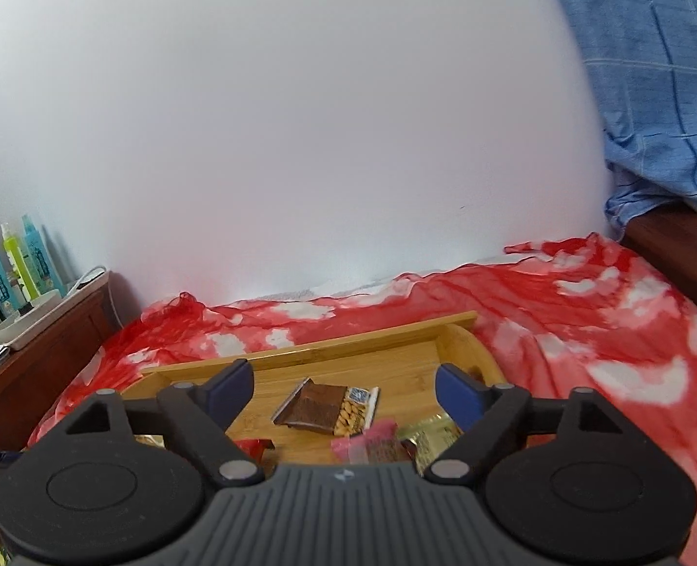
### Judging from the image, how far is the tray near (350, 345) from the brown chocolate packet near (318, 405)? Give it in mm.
Approximately 84 millimeters.

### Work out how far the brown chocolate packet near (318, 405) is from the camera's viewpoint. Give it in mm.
Approximately 272 millimeters.

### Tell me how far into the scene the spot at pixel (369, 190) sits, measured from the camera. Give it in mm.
Approximately 545 millimeters.

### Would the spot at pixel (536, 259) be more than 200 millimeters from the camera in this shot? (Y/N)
Y.

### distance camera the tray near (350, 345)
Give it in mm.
Approximately 343 millimeters.

